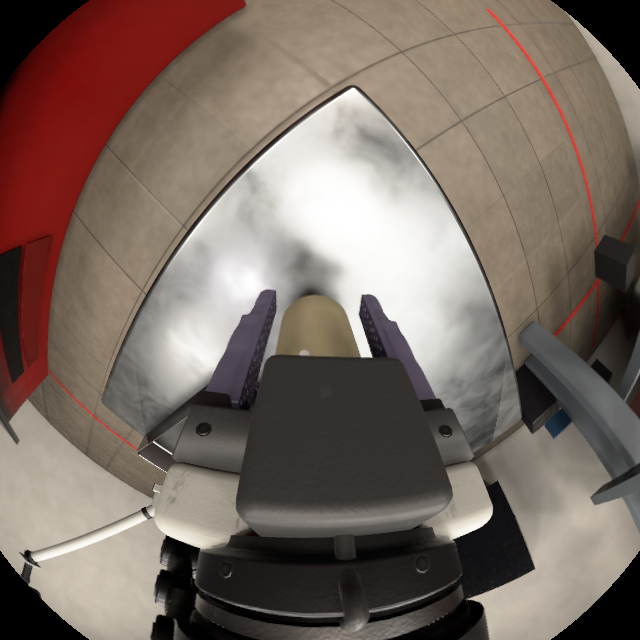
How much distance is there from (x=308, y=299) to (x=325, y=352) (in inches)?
3.40

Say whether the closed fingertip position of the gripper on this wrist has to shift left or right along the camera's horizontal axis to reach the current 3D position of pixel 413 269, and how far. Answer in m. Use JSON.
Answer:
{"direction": "right", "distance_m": 0.100}

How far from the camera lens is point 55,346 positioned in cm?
116.3

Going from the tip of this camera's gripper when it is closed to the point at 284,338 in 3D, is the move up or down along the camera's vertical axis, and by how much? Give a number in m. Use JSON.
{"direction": "down", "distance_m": 0.027}

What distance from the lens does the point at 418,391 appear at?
84 mm

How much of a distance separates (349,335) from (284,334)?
0.051 meters

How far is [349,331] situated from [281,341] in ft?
0.180

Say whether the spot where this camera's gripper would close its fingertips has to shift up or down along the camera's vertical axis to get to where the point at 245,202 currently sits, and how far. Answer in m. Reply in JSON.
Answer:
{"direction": "up", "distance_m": 0.097}

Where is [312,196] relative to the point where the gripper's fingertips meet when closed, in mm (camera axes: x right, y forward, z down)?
(-6, 29, -100)

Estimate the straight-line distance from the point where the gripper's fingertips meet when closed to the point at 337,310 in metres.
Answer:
0.047

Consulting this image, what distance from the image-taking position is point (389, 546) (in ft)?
0.085

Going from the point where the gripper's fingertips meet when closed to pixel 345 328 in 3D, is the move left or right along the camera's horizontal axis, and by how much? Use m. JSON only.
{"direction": "right", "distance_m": 0.021}

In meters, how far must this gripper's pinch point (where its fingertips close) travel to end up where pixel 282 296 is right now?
0.083

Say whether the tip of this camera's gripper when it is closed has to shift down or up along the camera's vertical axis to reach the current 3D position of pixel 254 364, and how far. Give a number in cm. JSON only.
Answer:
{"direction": "down", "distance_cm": 3.2}

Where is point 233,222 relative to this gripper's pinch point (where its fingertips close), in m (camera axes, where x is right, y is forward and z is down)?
(-0.081, 0.035, -0.080)

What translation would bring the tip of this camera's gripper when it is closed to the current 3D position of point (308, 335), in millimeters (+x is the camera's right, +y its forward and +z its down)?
(-7, -5, 23)

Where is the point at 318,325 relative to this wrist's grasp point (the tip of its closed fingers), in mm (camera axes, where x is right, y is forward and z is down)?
(0, 7, 17)

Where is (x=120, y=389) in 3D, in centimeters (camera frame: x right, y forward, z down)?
(-34.8, 30.0, 12.1)

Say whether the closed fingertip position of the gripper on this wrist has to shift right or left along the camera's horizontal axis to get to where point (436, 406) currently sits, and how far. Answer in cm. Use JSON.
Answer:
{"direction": "right", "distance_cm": 4.4}

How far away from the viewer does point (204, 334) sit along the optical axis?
257 mm
